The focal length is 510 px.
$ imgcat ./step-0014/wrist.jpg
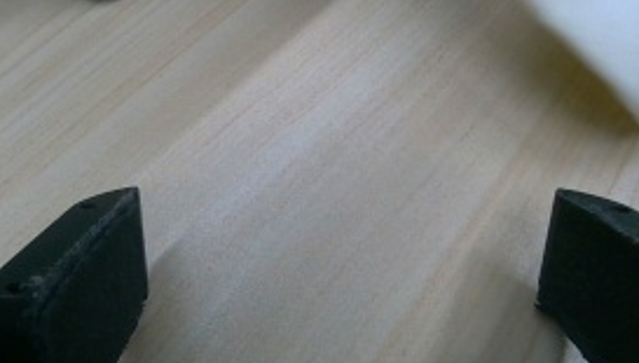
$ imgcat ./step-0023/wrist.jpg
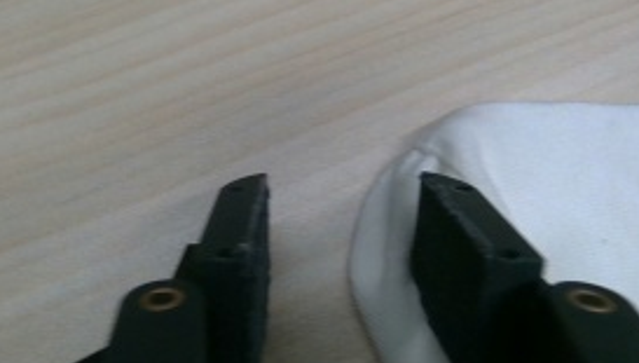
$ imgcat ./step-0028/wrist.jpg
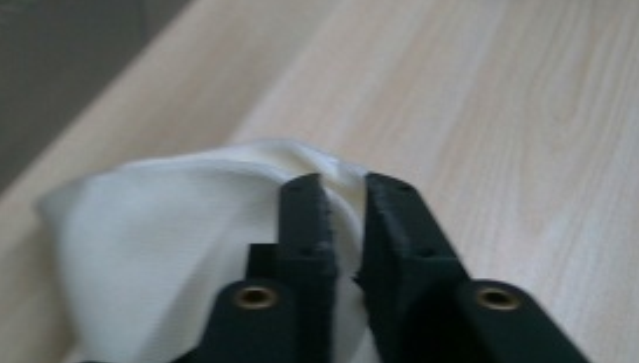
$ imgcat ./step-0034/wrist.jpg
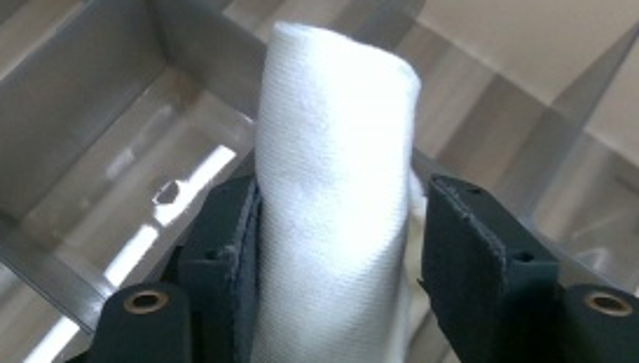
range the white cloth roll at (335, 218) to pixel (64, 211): 11 centimeters
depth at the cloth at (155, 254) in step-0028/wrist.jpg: 12 centimeters
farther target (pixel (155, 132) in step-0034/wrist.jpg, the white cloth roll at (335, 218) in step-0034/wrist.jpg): Pixel (155, 132) in step-0034/wrist.jpg
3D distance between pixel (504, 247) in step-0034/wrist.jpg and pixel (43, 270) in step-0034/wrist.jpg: 11 centimeters
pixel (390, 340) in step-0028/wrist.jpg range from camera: 8 centimeters
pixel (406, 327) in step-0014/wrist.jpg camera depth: 10 centimeters
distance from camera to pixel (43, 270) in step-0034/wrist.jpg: 12 centimeters
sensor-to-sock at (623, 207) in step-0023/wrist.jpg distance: 12 centimeters
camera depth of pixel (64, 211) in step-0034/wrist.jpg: 16 centimeters
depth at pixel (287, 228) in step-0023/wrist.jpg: 12 centimeters
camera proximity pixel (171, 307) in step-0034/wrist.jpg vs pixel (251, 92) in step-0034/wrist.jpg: Pixel (171, 307) in step-0034/wrist.jpg
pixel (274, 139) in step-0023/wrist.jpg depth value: 13 centimeters
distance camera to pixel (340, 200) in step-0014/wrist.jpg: 11 centimeters
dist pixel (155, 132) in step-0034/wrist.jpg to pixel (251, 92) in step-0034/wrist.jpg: 4 centimeters
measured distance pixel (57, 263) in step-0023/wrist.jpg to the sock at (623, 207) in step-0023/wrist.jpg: 13 centimeters
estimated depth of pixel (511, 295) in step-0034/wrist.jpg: 7 centimeters
